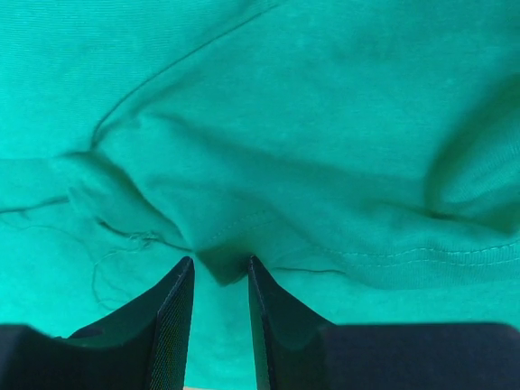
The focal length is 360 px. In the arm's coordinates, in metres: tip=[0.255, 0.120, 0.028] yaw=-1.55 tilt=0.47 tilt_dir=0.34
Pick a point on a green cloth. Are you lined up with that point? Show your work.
Green cloth: at (330, 139)
Spot straight below the gripper: (221, 258)
Offset right in the image: about 0.041 m
Offset up in the image: about 0.052 m
Image right, in the arm's axes = (cos(yaw), sin(yaw)) = (cos(-1.55), sin(-1.55)) = (0.021, -1.000)
Image up, in the arm's axes = (-sin(yaw), cos(yaw)) = (1.000, 0.021)
Move = offset right * image right + offset up * image up = 0.041 * (0.021, -1.000) + 0.052 * (1.000, 0.021) = (0.053, -0.040) m
New position = tip + move = (0.255, 0.120) + (0.053, -0.040) = (0.308, 0.080) m
Length of the move = sqrt(0.053^2 + (-0.040)^2) = 0.066 m
Lined up (within 0.02 m)? 0.066 >= 0.02, so no
